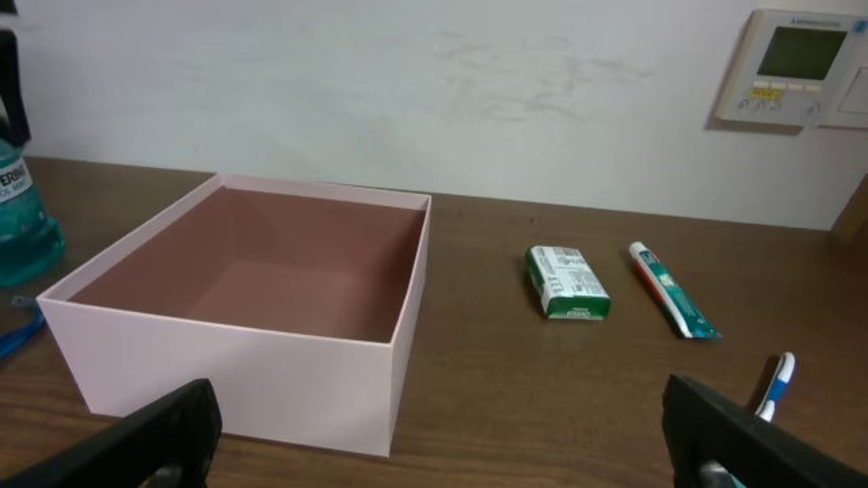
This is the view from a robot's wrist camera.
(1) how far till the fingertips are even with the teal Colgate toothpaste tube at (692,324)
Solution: About 10.0 inches.
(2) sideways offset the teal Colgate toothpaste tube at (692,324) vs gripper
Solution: Right 9.1 inches.
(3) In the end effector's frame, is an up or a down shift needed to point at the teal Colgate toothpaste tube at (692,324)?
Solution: Down.
